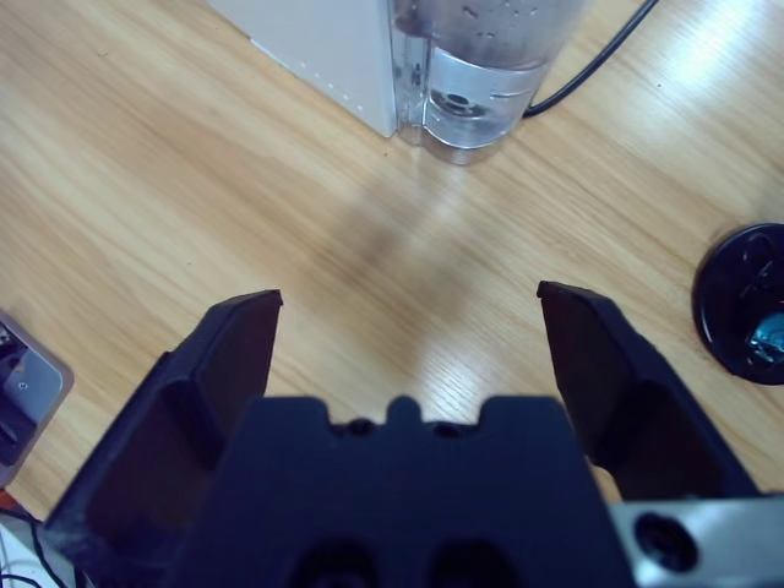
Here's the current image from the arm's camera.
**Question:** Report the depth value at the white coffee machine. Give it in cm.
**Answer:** 17.0 centimetres

